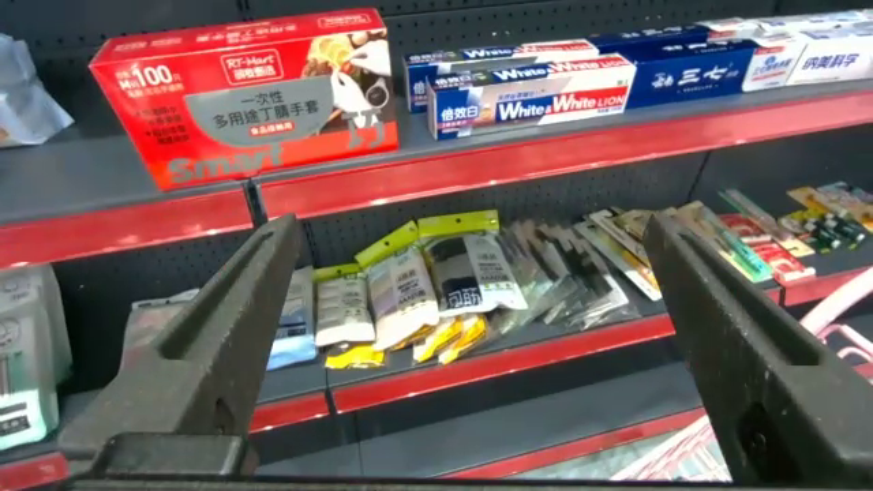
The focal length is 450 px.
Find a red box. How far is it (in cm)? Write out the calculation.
Pixel: (250, 97)
Endpoints: (119, 116), (391, 83)
Apparent span = sqrt((391 - 119)**2 + (116 - 83)**2) = 274 px
Real span ~ 22.7 cm
Distance from the camera = focal length * real span / apparent span = 450 * 22.7 / 274 = 37.3 cm
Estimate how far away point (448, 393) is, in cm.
102.9
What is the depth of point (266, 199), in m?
0.431
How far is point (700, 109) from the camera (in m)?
0.505
